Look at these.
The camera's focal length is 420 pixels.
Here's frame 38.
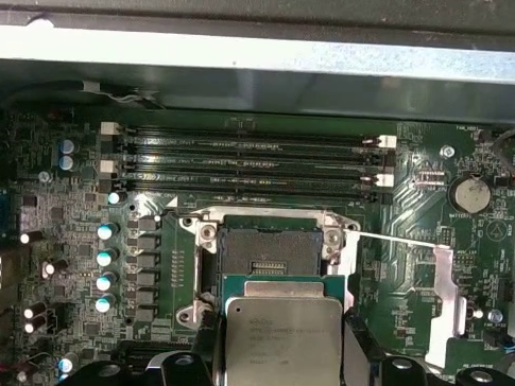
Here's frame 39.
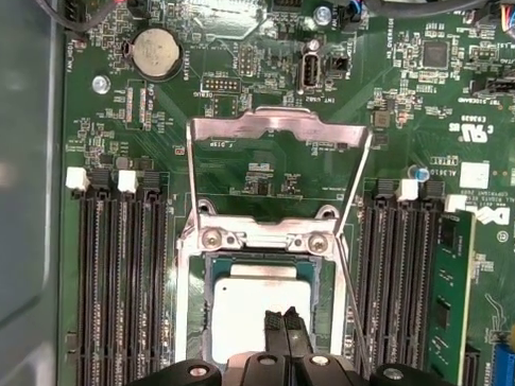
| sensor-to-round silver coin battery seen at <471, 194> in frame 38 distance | 24 centimeters |
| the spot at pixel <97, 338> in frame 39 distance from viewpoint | 19 centimeters |
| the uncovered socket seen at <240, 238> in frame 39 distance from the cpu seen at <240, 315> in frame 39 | 3 centimeters |
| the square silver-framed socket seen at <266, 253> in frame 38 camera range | 24 centimeters |
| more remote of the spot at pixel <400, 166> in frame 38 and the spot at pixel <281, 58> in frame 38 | the spot at pixel <400, 166> in frame 38 |
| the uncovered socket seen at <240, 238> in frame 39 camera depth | 18 centimeters |
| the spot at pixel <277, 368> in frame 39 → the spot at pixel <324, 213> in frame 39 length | 9 centimeters |
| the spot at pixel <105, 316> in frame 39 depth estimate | 19 centimeters |
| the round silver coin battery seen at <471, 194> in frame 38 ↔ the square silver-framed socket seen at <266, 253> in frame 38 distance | 12 centimeters |
